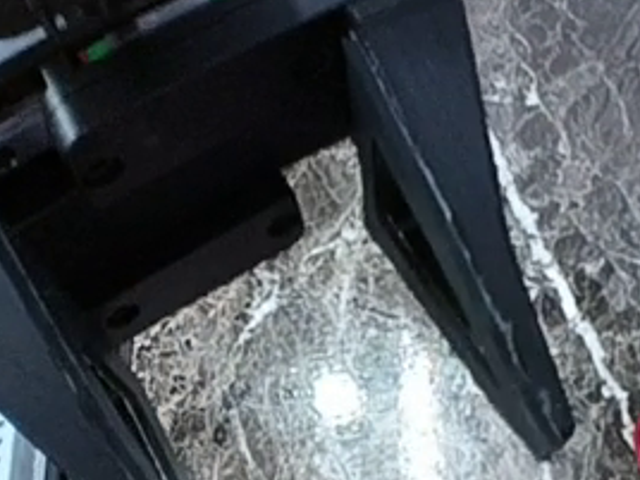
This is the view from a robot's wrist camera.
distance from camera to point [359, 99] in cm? 14.3
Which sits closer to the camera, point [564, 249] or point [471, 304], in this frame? point [471, 304]
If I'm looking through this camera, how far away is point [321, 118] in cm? 15.9
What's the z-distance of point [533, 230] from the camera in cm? 31.2
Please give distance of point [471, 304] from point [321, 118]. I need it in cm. 5.1
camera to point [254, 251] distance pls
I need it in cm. 17.9
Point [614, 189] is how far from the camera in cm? 30.0
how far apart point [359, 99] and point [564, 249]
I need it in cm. 18.1
